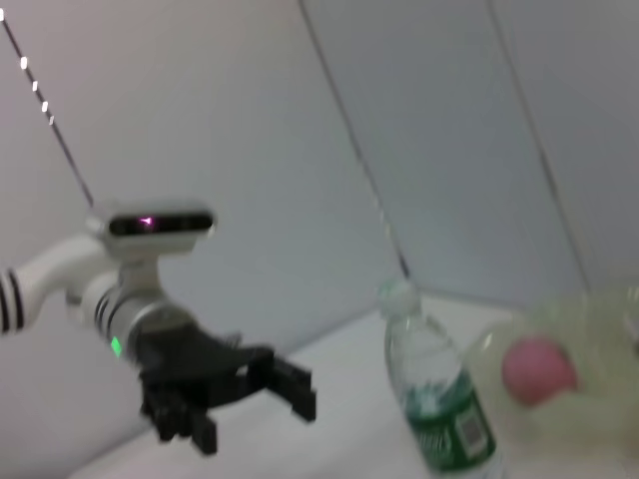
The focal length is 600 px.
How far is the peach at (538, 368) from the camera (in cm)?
51.0
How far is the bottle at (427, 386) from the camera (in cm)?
45.4
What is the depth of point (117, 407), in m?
0.858
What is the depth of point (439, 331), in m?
0.456
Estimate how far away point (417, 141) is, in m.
0.806
